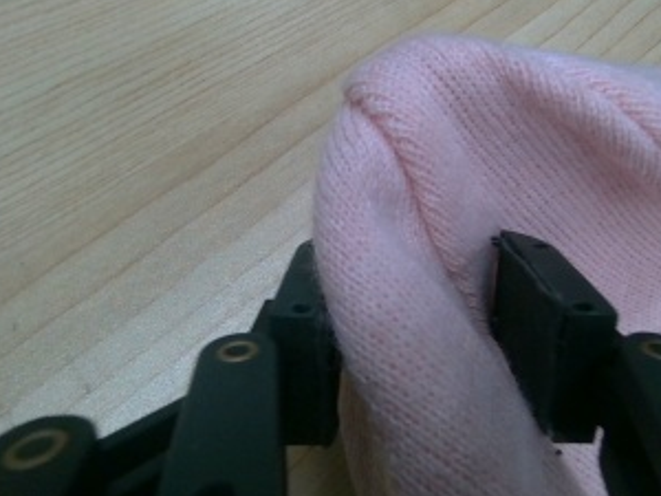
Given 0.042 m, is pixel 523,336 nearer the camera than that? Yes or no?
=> No.
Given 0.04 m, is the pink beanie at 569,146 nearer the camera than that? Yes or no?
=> No.
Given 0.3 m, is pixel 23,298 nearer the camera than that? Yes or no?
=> Yes.
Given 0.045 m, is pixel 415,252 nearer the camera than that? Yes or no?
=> No.
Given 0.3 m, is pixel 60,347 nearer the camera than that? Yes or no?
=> Yes.
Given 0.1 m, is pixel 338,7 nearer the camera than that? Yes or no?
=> No.
